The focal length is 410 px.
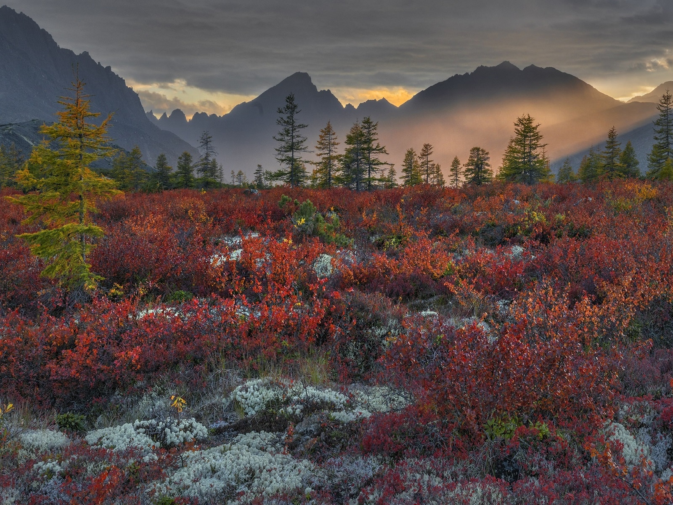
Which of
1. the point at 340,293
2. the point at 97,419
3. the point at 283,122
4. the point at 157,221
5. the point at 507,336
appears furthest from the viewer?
the point at 283,122

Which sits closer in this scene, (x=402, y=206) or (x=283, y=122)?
(x=402, y=206)

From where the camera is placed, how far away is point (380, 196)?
17345 mm

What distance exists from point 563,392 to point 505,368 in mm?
539

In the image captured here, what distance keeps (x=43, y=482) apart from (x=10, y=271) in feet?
22.0

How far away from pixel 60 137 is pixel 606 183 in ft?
69.2

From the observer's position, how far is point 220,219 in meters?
15.0

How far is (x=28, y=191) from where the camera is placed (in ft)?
95.5

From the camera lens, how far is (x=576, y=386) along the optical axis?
3863 mm

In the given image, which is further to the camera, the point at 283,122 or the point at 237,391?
the point at 283,122

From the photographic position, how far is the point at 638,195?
14.8 meters

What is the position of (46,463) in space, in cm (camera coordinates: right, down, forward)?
(-253, 184, 365)

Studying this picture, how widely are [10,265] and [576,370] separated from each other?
1037 cm

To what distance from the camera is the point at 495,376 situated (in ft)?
12.7

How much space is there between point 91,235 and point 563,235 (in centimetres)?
1182

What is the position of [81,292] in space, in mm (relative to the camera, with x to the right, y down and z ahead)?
(-4951, 772, 8132)

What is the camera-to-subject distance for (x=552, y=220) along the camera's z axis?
12.5 metres

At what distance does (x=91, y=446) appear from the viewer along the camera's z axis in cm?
405

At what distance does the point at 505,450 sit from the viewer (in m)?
3.39

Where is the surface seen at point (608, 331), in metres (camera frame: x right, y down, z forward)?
(4.25, 1.24, 6.38)

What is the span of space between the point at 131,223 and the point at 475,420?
11.4 metres

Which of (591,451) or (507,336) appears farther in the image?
(507,336)

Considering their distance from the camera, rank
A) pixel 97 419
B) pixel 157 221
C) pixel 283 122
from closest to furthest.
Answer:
1. pixel 97 419
2. pixel 157 221
3. pixel 283 122
